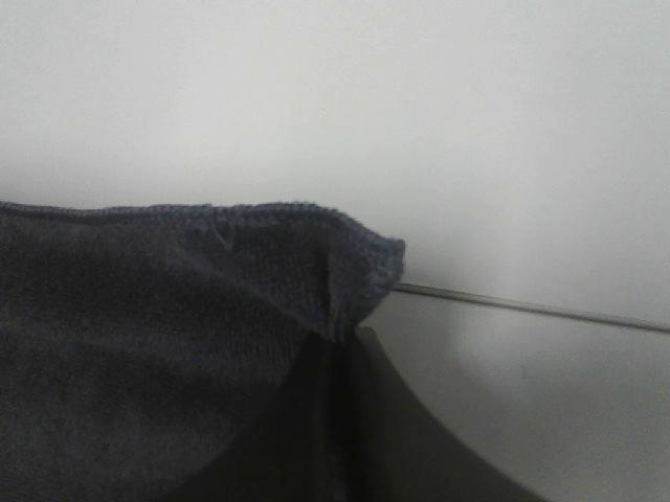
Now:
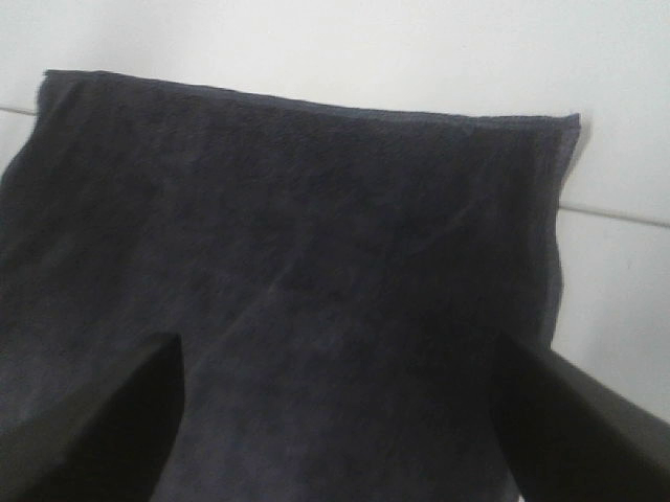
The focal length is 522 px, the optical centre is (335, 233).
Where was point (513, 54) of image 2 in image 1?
[385, 105]
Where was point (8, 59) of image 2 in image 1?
out of view
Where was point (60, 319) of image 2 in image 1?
out of view
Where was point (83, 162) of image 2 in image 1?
out of view
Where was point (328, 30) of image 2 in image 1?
[180, 83]
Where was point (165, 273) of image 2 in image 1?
out of view
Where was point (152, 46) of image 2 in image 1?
out of view
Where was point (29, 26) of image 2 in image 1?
out of view
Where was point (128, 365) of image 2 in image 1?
on the gripper
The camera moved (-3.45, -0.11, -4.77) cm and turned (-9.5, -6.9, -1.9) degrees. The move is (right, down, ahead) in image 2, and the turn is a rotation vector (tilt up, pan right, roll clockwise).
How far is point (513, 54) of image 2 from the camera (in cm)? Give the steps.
Match in image 1: (385, 105)
Lens distortion: small
Corrected for the turn = (385, 105) rotated by (9.5, 6.9, 1.9) degrees = (461, 8)
Parallax in x = 461 - 513 = -52 px
Pixels from centre = 461 - 335 = 126 px
Depth = (focal length · move right - pixels from centre · move ahead) / parallax = (522 · (-3.45) - 126 · (-4.77)) / (-52) = (-1800.9 - (-601.02)) / (-52) = -1199.88 / (-52) = 23.1 cm
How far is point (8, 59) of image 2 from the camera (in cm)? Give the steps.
Match in image 1: out of view, so can't triangulate
Estimated depth ≈ 35.2 cm
